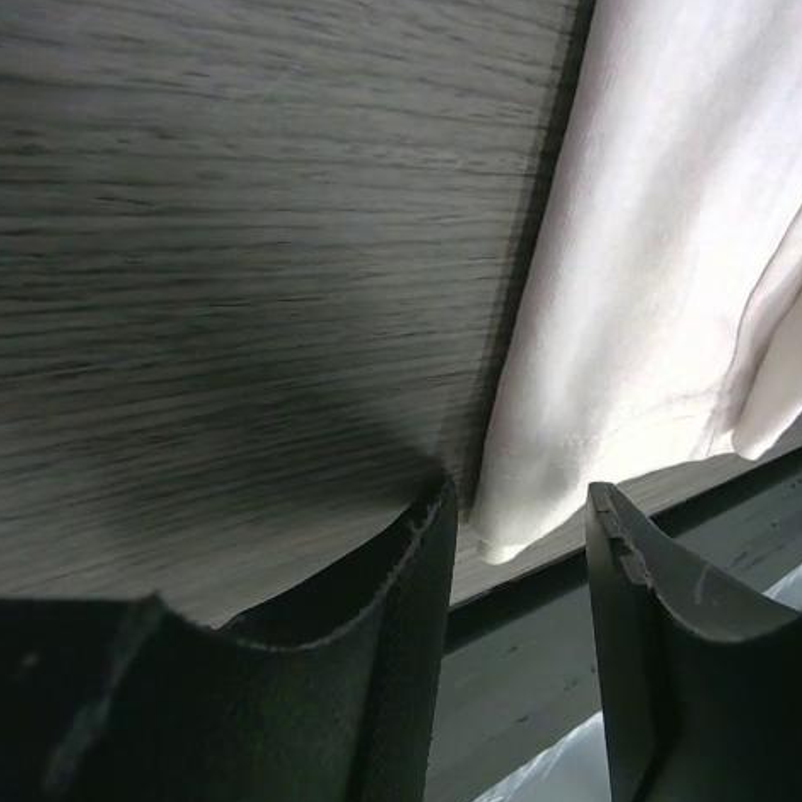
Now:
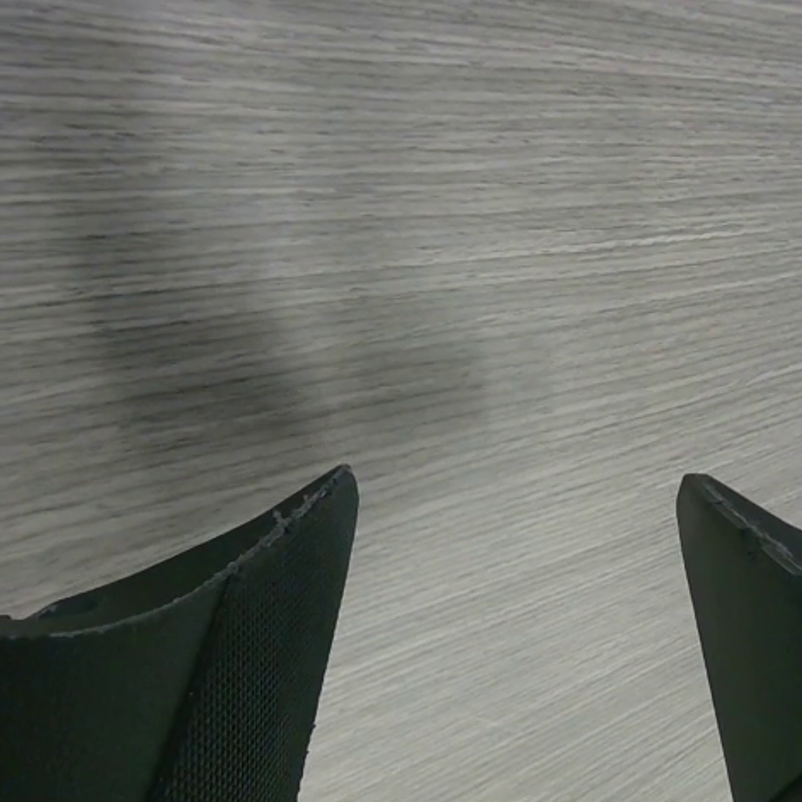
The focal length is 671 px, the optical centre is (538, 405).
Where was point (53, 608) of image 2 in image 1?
on the gripper
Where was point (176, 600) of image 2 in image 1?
on the gripper
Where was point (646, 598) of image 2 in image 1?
out of view
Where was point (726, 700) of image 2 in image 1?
on the gripper
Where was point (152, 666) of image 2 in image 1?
on the gripper
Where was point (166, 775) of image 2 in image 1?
on the gripper
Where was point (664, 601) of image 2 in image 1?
out of view
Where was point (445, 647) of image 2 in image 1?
out of view
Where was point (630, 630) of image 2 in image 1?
out of view
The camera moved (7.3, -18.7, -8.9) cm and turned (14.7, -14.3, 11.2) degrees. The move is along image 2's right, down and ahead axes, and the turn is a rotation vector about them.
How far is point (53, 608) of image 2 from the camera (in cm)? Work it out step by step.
Match in image 1: it moves with the camera, so can't triangulate
Depth by eye ~ 7.7 cm
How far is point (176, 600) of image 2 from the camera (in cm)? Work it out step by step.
Match in image 1: it moves with the camera, so can't triangulate
Depth by eye ~ 7.8 cm
